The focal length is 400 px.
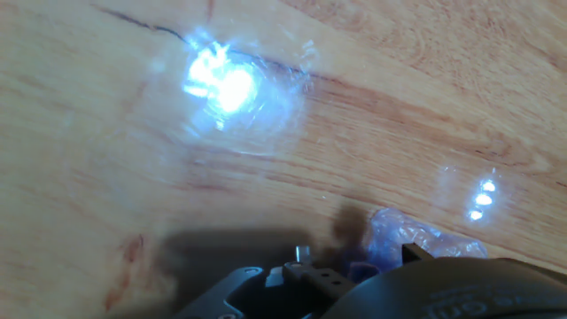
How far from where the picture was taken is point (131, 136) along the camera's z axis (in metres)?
0.257

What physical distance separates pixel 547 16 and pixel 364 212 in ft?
0.684

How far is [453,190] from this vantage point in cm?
29.5

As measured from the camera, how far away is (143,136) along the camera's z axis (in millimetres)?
258

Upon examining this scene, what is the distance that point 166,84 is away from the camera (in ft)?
0.854

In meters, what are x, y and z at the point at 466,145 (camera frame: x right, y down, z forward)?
(0.131, -0.011, 0.297)

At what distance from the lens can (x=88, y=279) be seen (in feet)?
0.831

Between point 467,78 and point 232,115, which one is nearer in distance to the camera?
point 232,115

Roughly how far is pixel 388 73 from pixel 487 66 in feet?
0.258

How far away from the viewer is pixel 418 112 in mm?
290

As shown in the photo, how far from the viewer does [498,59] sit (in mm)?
301

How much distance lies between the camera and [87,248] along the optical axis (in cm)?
25.3

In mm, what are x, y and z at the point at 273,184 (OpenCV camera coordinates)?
(-11, 16, 273)

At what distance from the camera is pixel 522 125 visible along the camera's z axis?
0.305 m

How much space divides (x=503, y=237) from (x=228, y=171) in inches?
8.31

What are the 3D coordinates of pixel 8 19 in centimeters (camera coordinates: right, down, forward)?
(-17.2, -8.6, 24.4)

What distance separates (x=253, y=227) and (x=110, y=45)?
0.149 meters

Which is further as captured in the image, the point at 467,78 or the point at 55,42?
the point at 467,78

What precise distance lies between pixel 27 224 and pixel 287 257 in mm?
164

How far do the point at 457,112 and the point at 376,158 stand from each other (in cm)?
7.1
